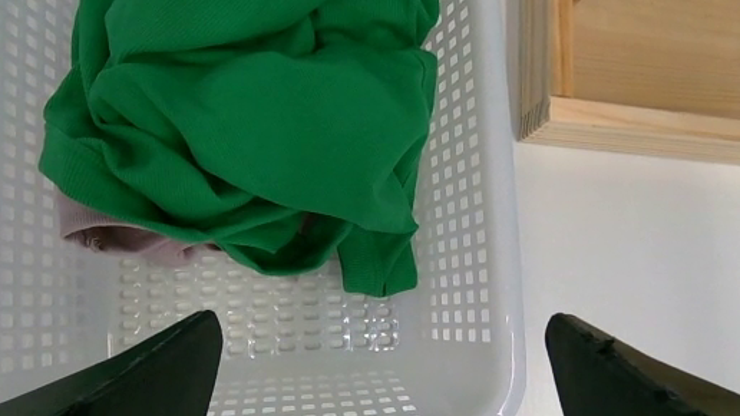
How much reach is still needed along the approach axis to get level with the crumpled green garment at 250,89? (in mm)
145 millimeters
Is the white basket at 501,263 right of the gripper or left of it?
right
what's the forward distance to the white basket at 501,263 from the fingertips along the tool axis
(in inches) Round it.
4 inches
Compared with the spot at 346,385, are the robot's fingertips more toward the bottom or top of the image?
top
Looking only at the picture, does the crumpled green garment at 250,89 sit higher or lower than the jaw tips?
higher
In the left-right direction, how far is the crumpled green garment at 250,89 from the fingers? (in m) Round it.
0.07 meters left
